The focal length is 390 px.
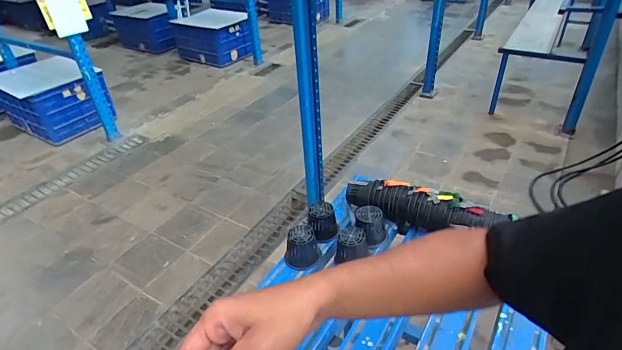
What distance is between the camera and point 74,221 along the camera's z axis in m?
2.24

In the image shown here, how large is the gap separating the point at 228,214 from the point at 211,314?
1912mm

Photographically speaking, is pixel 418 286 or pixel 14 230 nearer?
pixel 418 286

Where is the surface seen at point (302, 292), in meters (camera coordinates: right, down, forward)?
(-0.007, 0.107, 0.352)

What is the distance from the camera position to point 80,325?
5.490ft

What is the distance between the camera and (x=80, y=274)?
1901 millimetres

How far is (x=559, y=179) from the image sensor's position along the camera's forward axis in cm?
225.7

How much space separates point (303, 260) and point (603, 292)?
522 mm

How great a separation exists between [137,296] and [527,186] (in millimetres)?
2140

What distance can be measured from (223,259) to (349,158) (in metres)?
1.11

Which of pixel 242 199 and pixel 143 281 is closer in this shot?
pixel 143 281

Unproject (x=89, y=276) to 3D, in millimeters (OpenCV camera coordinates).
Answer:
(-1094, 499, 1906)

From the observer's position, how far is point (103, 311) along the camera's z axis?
1.72 metres

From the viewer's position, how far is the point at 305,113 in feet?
6.01

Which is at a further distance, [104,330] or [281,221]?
[281,221]

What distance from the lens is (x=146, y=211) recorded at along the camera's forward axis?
224.5cm

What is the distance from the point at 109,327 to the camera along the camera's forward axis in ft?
5.48

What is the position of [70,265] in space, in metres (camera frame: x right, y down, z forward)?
(-1.189, 0.446, 1.912)

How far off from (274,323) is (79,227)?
229.2 cm

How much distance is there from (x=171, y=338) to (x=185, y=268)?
13.70 inches

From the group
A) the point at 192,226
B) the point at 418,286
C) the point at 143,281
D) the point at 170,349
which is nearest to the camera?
the point at 418,286

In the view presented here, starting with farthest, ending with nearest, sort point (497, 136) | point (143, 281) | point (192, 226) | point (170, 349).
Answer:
point (497, 136)
point (192, 226)
point (143, 281)
point (170, 349)

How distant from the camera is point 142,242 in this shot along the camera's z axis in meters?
2.02
